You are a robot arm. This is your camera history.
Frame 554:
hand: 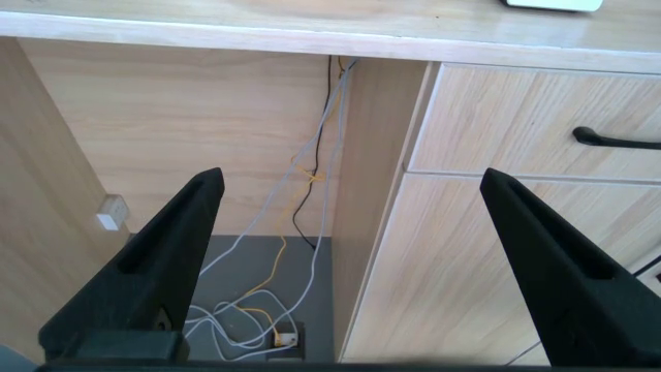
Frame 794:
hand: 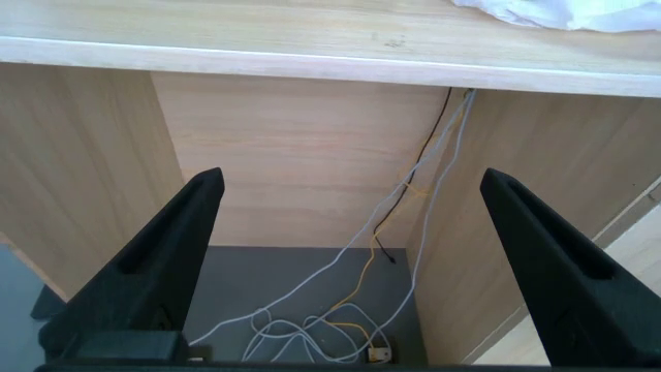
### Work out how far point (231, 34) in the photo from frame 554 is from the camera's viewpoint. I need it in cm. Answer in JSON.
{"estimate_cm": 28.3}

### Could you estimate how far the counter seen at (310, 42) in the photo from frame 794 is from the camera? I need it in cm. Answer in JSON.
{"estimate_cm": 27.8}

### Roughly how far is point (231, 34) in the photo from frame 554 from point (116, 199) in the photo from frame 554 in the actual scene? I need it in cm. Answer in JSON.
{"estimate_cm": 103.4}

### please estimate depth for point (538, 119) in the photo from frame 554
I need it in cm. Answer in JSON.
{"estimate_cm": 35.5}

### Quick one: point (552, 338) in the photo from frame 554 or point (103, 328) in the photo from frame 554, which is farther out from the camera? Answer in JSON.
{"estimate": "point (552, 338) in the photo from frame 554"}

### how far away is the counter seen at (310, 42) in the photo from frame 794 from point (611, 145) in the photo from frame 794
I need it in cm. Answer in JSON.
{"estimate_cm": 43.8}

